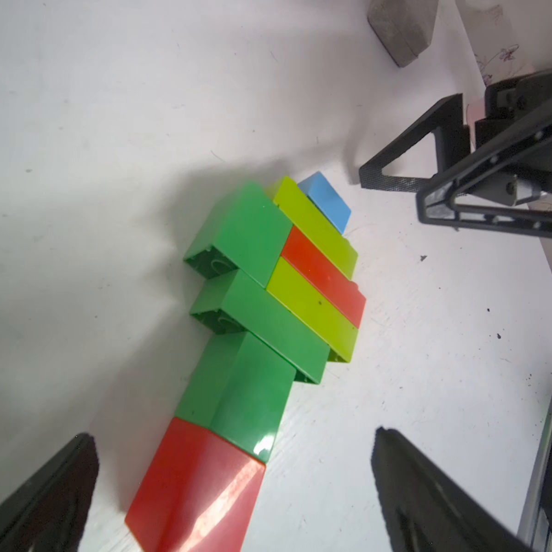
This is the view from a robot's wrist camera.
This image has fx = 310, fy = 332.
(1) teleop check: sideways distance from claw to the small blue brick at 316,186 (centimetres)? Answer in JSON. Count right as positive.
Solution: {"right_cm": 4.3}
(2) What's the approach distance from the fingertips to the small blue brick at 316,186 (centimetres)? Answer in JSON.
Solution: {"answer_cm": 11.2}
